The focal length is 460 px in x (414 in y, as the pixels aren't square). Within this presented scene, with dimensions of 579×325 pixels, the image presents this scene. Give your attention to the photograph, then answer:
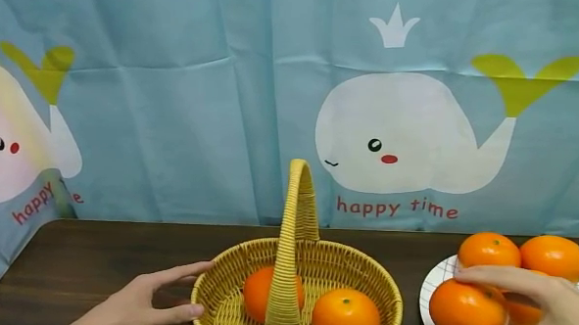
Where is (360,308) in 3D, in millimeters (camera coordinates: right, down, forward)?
(78, 181, 501)

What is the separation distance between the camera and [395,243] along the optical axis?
724 mm

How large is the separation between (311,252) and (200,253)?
0.212 m

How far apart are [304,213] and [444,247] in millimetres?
262

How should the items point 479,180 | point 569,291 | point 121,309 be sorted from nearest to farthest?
point 569,291 < point 121,309 < point 479,180

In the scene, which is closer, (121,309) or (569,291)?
(569,291)

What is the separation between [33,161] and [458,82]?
62.7cm

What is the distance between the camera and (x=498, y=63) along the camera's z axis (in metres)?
0.530

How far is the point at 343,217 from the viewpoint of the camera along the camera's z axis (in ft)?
2.350

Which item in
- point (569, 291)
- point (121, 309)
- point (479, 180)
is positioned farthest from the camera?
point (479, 180)

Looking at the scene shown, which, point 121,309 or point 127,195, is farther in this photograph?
point 127,195

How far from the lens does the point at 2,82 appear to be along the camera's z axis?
2.072 feet

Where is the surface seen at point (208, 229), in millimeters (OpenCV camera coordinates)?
(-140, 130, 780)

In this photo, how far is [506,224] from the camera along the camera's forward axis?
697 mm

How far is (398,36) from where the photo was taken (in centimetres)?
52.2

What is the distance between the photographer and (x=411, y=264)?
0.670 m

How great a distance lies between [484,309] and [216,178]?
1.302 feet

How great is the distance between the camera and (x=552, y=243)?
23.77 inches

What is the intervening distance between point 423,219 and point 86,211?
0.542m

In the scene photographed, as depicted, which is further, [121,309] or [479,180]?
[479,180]

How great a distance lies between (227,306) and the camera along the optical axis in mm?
589

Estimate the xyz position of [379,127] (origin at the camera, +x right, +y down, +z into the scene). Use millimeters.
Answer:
(117, -51, 600)

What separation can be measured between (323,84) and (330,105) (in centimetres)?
3.3
